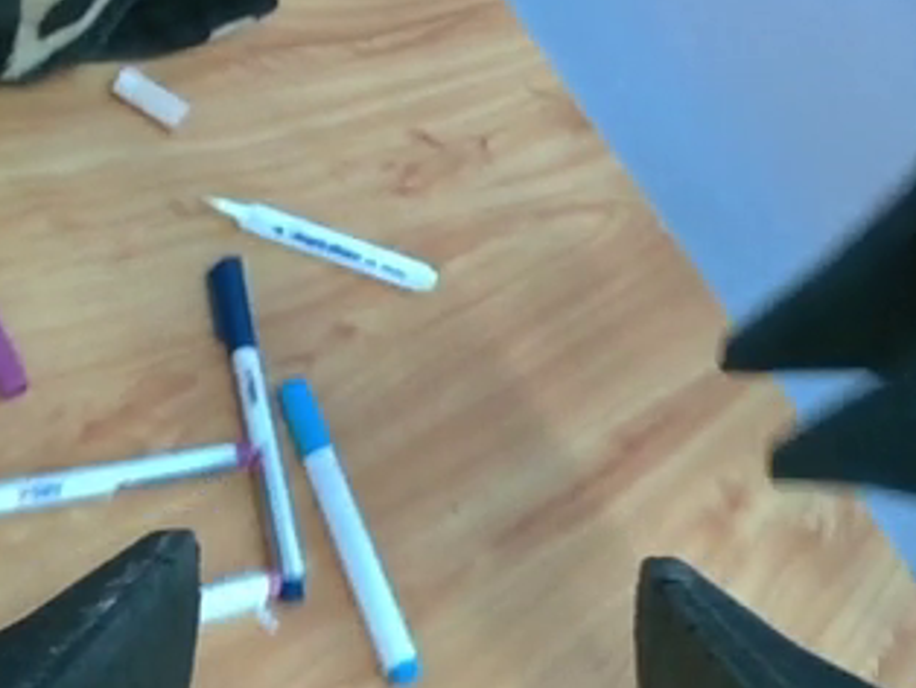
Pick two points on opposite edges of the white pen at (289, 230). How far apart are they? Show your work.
Physical span: about 10.9 cm
Opposite edges: (207, 201), (435, 282)
Span in the image = sqrt((435 - 207)^2 + (282 - 201)^2) = 242 px
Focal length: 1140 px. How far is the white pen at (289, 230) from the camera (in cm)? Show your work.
Distance = focal length * physical span / span in the image = 1140 * 10.9 / 242 = 51.3 cm
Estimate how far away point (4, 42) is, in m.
0.407
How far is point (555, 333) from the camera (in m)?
0.565
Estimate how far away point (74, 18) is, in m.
0.411
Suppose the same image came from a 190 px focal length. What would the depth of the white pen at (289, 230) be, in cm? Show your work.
Distance = focal length * physical span / span in the image = 190 * 10.9 / 242 = 8.6 cm
